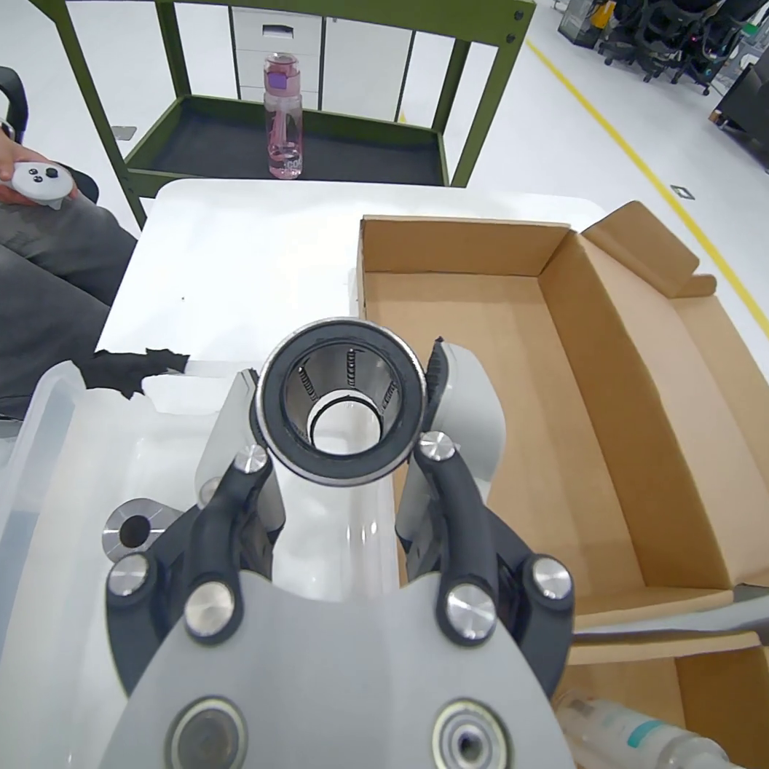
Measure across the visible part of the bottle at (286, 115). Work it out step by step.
True span ≈ 7.1 cm
Edge pixels: (266, 116), (302, 115)
Apparent span = √((302 − 266)² + (116 − 115)²) = 36 px
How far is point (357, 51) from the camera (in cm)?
146.1
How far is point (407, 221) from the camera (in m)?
0.324
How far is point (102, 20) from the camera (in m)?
2.450
